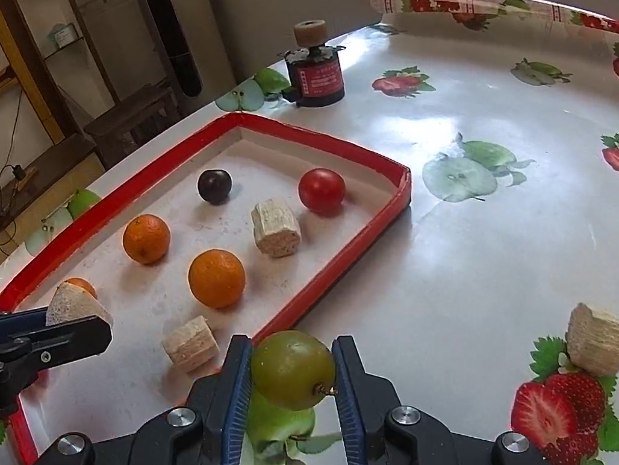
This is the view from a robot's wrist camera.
> I need the width of the tan chunk at <277, 236>.
A: 0.2 in
B: 0.3 in
C: 0.6 in
D: 1.1 in
D: 1.1 in
> I need the width of the red tomato at <321, 187>.
A: 6.0 in
B: 13.1 in
C: 2.8 in
D: 1.3 in
D: 1.3 in
> Length of the straight line joining the red tomato at <321, 187> and the tray at <103, 397>?
A: 4.9 in
B: 7.8 in
B: 7.8 in
> Which of the red tomato at <321, 187> and the green fruit at <294, 370> is at the greater distance from the camera?
A: the red tomato
B: the green fruit
A: the red tomato
